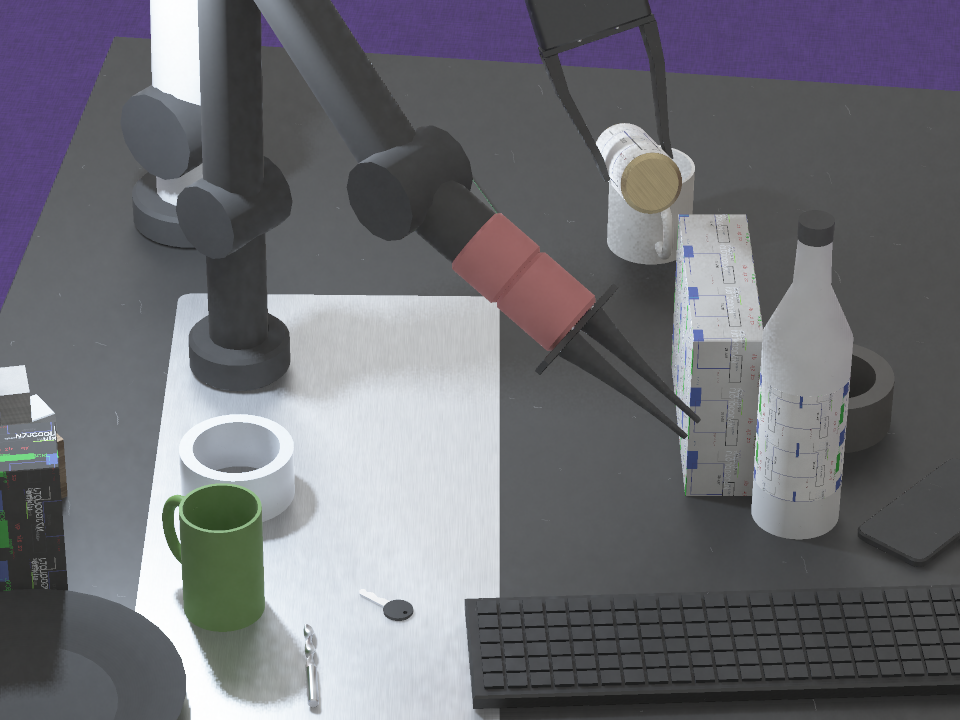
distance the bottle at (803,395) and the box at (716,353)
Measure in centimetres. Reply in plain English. Best guess: 9 centimeters.
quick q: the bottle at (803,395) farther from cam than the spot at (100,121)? No.
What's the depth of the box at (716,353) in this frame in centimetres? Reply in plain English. I'd estimate 298 centimeters.
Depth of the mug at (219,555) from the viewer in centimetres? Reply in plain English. 286 centimeters or so.
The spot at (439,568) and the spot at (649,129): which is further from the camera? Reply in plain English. It's the spot at (649,129).
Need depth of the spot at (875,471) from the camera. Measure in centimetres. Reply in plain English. Around 310 centimeters.
